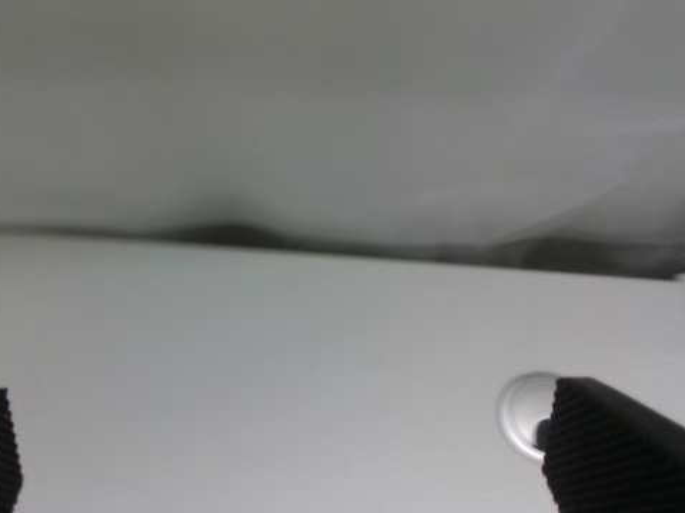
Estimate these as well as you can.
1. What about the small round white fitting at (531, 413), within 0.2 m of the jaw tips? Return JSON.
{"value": false}
